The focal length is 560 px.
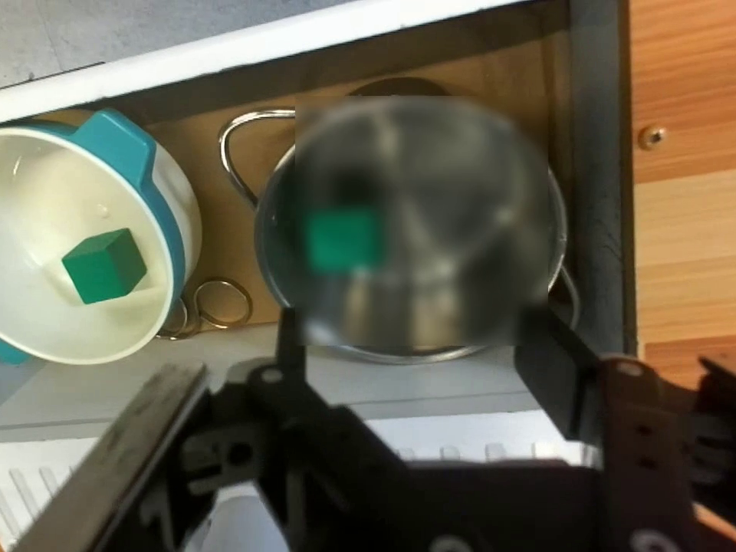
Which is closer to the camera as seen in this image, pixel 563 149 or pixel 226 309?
pixel 563 149

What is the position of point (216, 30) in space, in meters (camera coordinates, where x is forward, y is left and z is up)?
(0.733, 0.201, 0.326)

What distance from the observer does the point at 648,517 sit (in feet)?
0.249

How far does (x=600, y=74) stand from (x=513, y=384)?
0.418ft

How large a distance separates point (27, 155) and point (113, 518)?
0.910ft

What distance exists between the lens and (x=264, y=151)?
29.1cm

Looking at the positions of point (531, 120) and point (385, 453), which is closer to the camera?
point (385, 453)

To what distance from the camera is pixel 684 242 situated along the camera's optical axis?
19.5 cm

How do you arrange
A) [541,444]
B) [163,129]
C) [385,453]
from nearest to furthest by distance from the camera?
[385,453] → [541,444] → [163,129]

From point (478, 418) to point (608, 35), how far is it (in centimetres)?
14.8

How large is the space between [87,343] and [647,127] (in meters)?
0.278

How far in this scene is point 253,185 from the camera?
30.1 cm

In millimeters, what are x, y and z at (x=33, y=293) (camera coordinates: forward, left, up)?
(306, 190, -10)

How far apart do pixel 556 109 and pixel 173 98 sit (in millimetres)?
187

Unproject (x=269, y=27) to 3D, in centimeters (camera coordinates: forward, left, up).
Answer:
(19.6, 3.5, 8.8)

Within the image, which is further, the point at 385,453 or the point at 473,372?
the point at 473,372

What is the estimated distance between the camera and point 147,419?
10.0 centimetres

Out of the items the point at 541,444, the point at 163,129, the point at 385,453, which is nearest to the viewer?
the point at 385,453

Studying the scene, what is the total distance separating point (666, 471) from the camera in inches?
3.36

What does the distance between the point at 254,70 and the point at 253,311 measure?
139 millimetres

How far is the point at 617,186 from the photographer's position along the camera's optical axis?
20.5 cm

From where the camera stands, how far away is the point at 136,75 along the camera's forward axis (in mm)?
206

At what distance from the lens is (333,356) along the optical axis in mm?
294
